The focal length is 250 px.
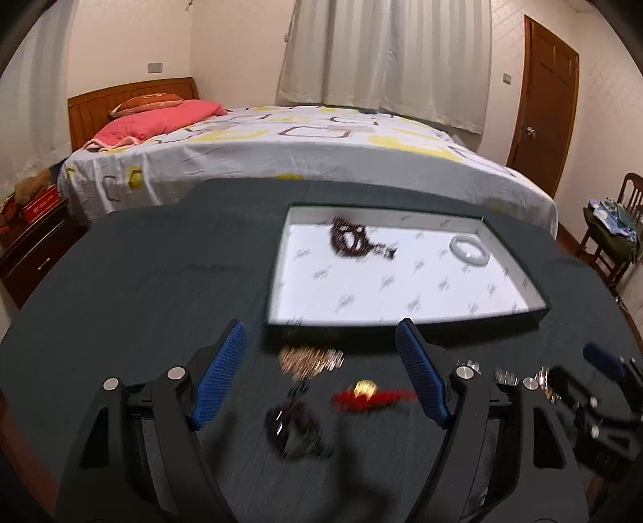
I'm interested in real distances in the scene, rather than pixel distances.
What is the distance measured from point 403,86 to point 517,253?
1.683 m

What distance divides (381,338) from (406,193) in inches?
16.53

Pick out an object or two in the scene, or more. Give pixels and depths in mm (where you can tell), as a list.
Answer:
- dark bracelet [295,427]
- patterned sheet [306,149]: 568 mm
- dark red bead necklace [350,241]
- wooden door [543,105]
- shallow white-lined box [400,314]
- gold bead [364,392]: 167 mm

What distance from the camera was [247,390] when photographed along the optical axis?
17.0cm

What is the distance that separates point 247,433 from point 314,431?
0.049 m

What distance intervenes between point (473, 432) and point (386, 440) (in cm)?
13.0

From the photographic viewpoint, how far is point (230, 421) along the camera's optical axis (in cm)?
14.8

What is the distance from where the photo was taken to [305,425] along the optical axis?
5.86 inches

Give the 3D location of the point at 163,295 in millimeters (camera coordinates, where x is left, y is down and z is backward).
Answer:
(179, 40, -238)

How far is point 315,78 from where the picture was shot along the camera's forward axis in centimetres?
151.6

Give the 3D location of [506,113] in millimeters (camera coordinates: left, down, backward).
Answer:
(-1596, -1262, -1402)

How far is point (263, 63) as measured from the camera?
1.496 m

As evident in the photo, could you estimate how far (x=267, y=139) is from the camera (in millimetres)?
593

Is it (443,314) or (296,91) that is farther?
(296,91)

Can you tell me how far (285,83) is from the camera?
155.1 cm

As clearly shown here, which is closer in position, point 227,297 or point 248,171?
point 227,297

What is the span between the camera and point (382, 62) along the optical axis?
1.346 metres

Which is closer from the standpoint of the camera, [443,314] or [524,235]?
[443,314]
